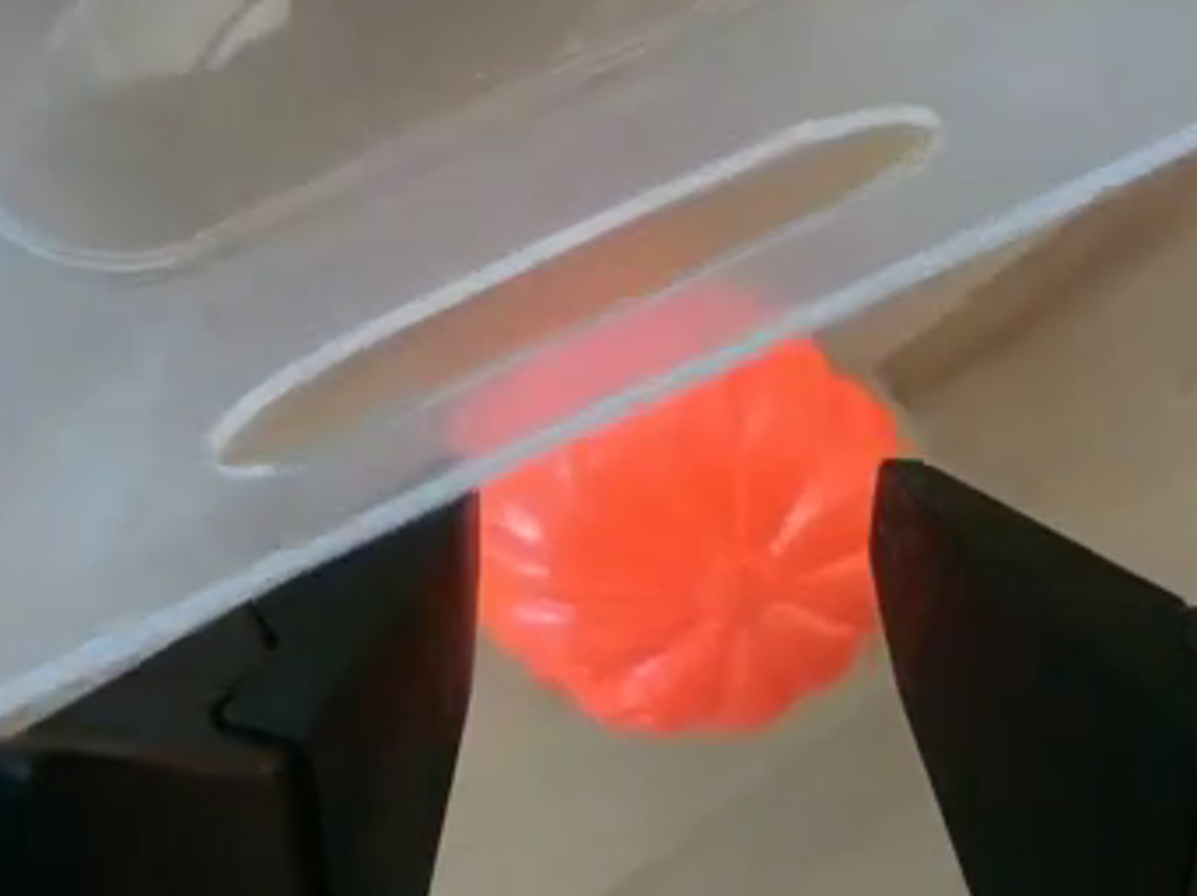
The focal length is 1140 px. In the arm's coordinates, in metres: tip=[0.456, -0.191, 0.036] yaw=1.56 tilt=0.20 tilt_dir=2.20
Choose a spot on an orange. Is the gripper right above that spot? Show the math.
Orange: at (673, 554)
Going straight down, the gripper lands at: (678, 484)
Gap right in the picture ≈ 0.000 m
Gap up in the picture ≈ -0.008 m
Picture right, in the arm's axes = (cos(yaw), sin(yaw)) = (cos(1.56), sin(1.56)) = (0.011, 1.000)
Picture up, in the arm's axes = (-sin(yaw), cos(yaw)) = (-1.000, 0.011)
Move = gap right · picture right + gap up · picture up = 0.000 · (0.011, 1.000) + (-0.008) · (-1.000, 0.011) = (0.008, 0.000) m
Goal = tip + move = (0.456, -0.191) + (0.008, 0.000) = (0.464, -0.191) m
Length of the move = √(0.008² + 0.000²) = 0.008 m
Lined up (within 0.02 m)? 0.008 < 0.02, so yes
